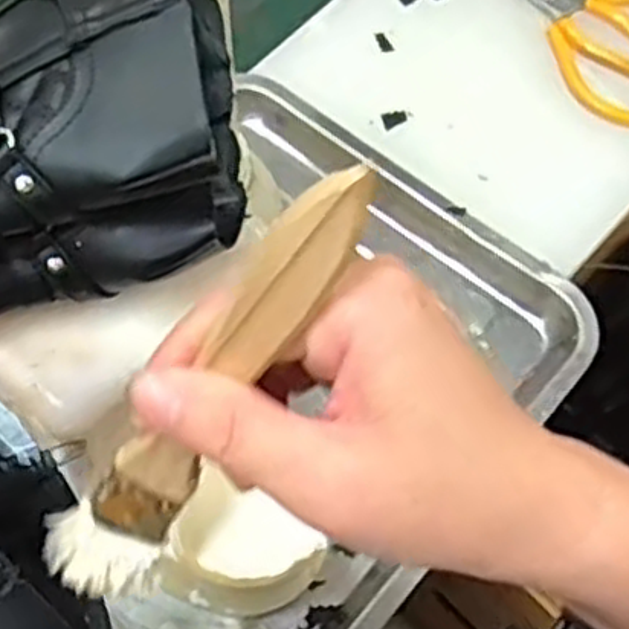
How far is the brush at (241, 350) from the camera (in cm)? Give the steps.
Edge pixels: (374, 174), (67, 588)
Actual size across the view ≈ 12.6 cm
Size in pixels = sqrt((374 - 67)^2 + (588 - 174)^2) = 515 px
Focal length ≈ 990 px
Distance = focal length * actual size / size in pixels = 990 * 12.6 / 515 = 24.2 cm
